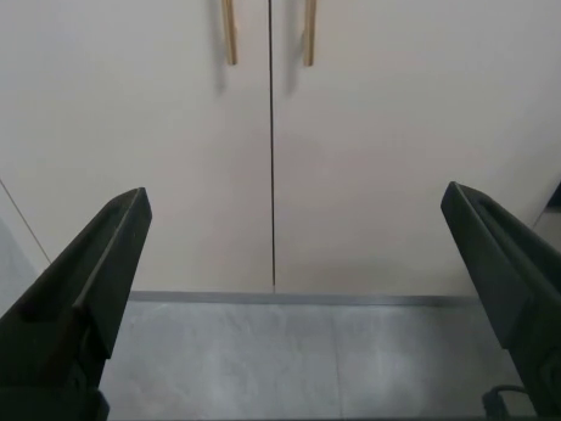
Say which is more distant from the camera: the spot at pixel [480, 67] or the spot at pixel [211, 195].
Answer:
The spot at pixel [211, 195]
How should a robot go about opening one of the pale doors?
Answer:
Grasp the slim bar handle near the door's inner edge and pull it gently outward.
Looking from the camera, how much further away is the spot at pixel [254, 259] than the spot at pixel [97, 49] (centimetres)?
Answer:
23.3 cm
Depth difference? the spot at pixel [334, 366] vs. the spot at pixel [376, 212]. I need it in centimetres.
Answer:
15.4 cm
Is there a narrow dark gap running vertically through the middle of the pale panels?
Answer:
Yes, there is.
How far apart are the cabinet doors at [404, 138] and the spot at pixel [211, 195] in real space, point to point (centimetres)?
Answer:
27.3 cm
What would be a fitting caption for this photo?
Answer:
A gripper's dark jaws reach toward a pale closed cupboard above a grey surface.
